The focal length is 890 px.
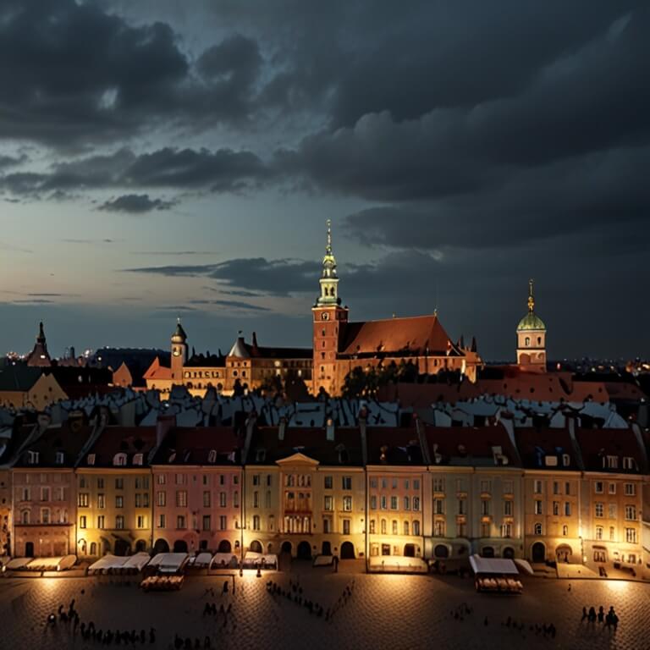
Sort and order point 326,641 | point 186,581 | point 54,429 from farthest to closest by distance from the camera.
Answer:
point 54,429 → point 186,581 → point 326,641

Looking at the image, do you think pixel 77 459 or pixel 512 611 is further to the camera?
pixel 77 459

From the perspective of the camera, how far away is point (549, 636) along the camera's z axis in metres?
50.2

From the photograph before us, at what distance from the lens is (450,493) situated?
6575cm

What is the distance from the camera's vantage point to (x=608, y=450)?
6588cm

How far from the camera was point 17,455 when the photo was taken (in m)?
69.9

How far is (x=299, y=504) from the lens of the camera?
67.0 meters

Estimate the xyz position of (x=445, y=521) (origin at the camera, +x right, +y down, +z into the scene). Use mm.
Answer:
(8883, 14494, 65500)

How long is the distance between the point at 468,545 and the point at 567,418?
13181mm

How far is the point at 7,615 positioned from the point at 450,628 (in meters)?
26.5

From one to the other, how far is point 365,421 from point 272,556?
14.1 m

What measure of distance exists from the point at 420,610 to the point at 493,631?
4968 millimetres

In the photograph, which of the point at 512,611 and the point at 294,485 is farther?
the point at 294,485

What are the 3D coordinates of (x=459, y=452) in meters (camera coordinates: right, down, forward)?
(10.15, 9.58, 66.88)

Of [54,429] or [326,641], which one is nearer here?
[326,641]

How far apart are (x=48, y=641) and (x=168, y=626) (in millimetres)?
6680

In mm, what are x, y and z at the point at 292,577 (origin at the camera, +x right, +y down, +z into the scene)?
(-2243, 17392, 61219)

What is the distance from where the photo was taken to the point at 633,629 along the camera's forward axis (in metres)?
50.8

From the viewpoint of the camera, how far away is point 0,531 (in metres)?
68.1

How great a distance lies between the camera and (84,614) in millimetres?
53875

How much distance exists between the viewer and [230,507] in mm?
67438

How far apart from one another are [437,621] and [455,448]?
1755 cm

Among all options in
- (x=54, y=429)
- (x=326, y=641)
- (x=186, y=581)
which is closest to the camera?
(x=326, y=641)
